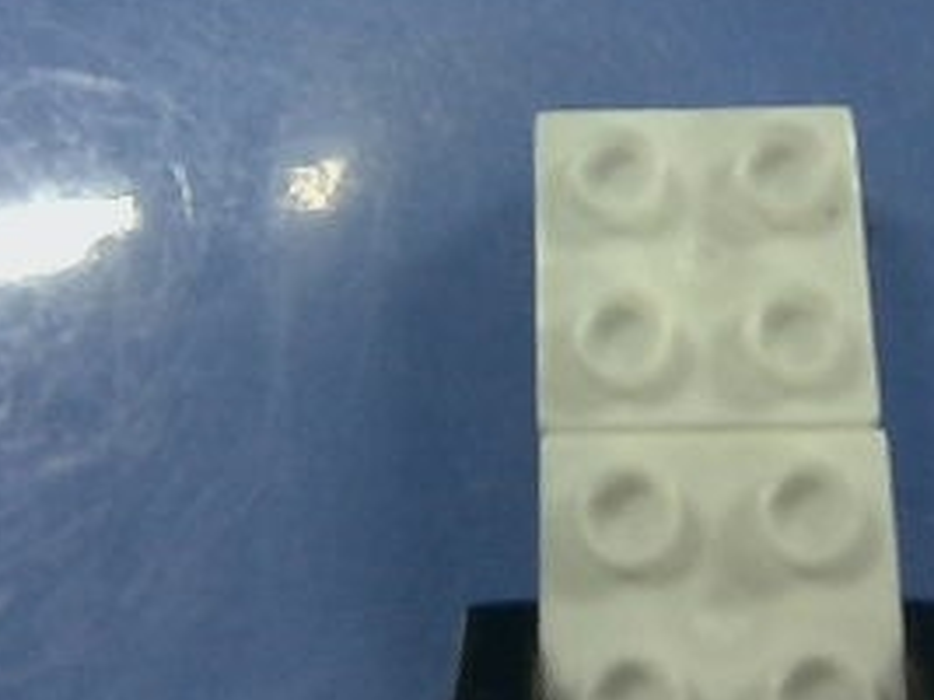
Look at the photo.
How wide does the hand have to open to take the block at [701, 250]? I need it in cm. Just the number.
3.1
